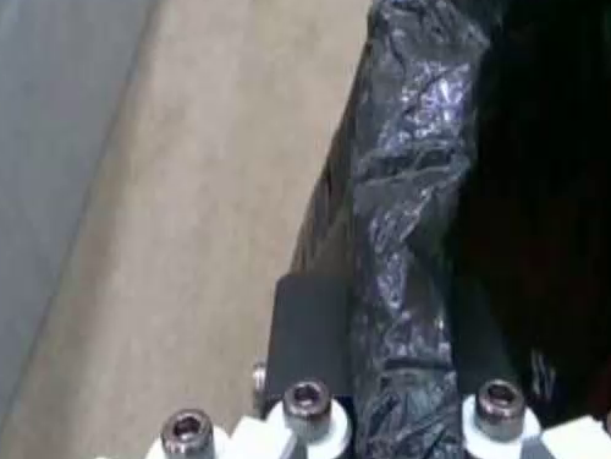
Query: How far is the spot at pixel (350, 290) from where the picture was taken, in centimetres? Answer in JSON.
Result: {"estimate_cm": 11.0}
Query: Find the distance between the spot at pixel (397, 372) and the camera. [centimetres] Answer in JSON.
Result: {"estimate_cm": 9.6}
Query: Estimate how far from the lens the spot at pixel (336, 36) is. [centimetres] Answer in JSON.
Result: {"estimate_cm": 66.0}
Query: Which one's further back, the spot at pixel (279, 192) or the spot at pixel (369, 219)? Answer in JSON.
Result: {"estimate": "spot at pixel (279, 192)"}
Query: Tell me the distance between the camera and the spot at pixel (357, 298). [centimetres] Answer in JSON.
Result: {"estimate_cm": 10.6}
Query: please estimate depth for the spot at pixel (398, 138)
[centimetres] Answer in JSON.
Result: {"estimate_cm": 11.2}
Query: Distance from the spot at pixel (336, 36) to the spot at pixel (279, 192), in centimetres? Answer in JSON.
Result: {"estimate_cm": 16.3}
